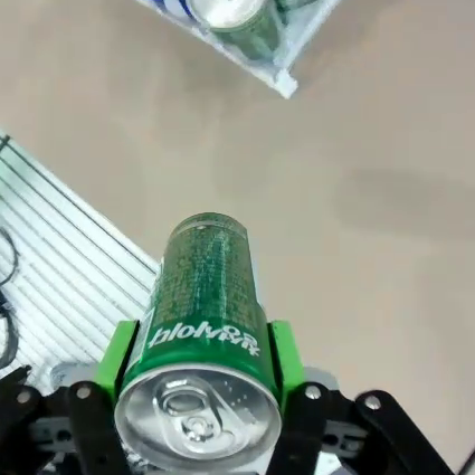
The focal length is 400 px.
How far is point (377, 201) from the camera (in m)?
0.35
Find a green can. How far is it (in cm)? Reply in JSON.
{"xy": [198, 405], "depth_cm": 10.3}
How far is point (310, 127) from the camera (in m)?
0.36
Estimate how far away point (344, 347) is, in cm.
38.8
